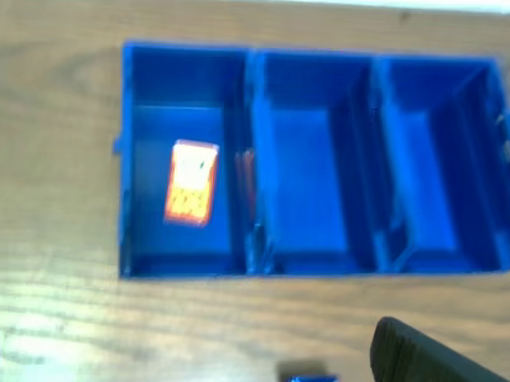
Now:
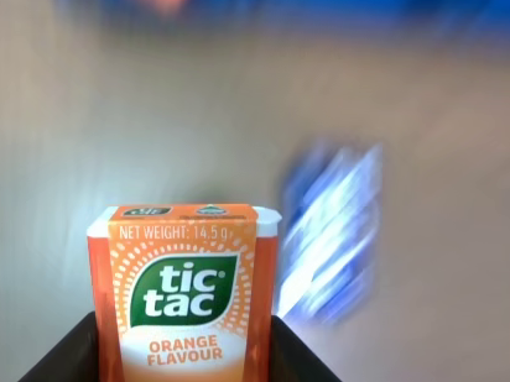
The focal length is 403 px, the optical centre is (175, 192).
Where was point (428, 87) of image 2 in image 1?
[361, 319]
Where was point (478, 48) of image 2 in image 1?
[386, 289]
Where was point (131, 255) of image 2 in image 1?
out of view
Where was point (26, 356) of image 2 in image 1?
out of view
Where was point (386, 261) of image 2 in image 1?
out of view
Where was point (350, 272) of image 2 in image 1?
out of view
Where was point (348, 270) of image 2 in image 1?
out of view
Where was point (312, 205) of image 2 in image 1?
out of view
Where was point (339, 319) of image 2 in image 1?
out of view
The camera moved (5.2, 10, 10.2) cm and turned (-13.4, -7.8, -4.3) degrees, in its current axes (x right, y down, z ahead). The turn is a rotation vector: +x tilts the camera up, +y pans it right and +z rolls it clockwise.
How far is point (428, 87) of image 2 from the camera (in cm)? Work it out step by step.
In image 1: (361, 319)
Lens distortion: small
With the camera's turn undone = (361, 319) rotated by (13.4, 7.8, 4.3) degrees = (414, 242)
Disparity in y = 242 − 87 = 155 px
Pixels from centre = 242 − 192 = 50 px
Depth = (focal length × move down − pixels from centre × move ahead) / disparity = (403 × 10 − 50 × 10.2) / 155 = (4030 − 510) / 155 = 3520 / 155 = 22.7 cm
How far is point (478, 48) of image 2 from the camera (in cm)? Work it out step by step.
In image 1: (386, 289)
Lens distortion: small
With the camera's turn undone = (386, 289) rotated by (13.4, 7.8, 4.3) degrees = (448, 215)
Disparity in y = 215 − 48 = 167 px
Pixels from centre = 215 − 192 = 23 px
Depth = (focal length × move down − pixels from centre × move ahead) / disparity = (403 × 10 − 23 × 10.2) / 167 = (4030 − 234.6) / 167 = 3795.4 / 167 = 22.7 cm
